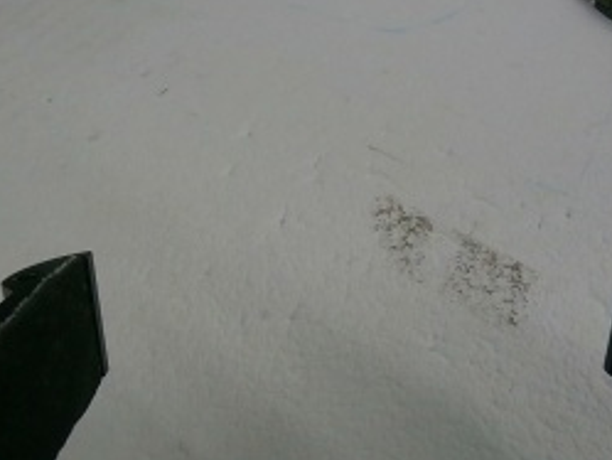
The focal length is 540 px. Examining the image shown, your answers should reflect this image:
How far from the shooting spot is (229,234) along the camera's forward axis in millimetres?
163

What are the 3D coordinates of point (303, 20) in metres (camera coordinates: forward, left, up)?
(0.233, 0.001, 0.090)

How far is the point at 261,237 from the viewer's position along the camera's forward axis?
0.162 m

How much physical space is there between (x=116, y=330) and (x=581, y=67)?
19.2cm

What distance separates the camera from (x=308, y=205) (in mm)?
169

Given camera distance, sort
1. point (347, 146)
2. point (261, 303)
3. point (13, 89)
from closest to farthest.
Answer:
point (261, 303), point (347, 146), point (13, 89)

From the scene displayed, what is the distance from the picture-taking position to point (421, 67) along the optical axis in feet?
0.691

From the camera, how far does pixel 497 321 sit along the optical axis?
14.3cm

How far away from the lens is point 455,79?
0.206m

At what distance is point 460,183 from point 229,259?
77mm

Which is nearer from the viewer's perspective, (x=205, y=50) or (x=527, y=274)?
(x=527, y=274)

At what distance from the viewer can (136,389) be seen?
13.3 cm

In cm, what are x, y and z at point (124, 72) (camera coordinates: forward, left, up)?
(21.5, 7.3, 6.3)

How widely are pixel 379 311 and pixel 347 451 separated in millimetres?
39

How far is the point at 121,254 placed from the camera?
0.159 metres

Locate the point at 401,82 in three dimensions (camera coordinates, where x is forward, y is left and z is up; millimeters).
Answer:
(205, -36, 56)

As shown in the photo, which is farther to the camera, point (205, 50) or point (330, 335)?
point (205, 50)

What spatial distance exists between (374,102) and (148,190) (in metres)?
0.087

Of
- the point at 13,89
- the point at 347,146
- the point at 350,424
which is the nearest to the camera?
the point at 350,424

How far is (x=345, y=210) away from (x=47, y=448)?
0.112 metres

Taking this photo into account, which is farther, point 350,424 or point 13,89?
point 13,89

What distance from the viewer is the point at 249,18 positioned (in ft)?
0.776

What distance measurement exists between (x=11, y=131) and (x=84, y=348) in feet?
0.470
